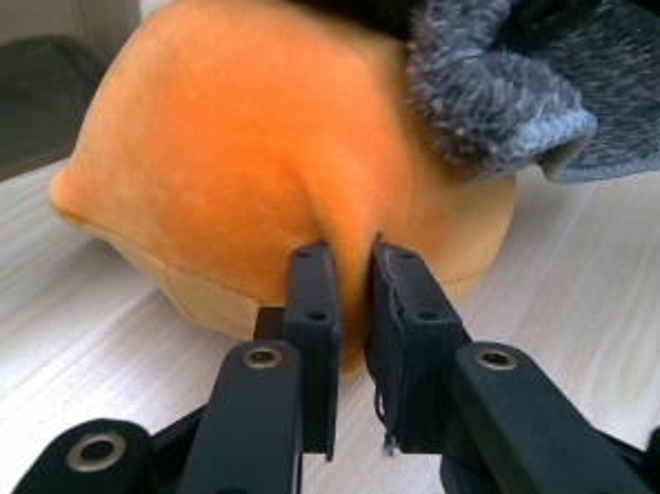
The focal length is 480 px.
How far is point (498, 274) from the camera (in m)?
0.212
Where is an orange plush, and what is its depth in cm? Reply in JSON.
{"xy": [254, 152], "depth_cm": 11.1}
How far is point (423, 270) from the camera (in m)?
0.095
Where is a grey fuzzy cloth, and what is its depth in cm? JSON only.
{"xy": [594, 76], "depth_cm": 17.4}
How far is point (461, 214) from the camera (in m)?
0.134
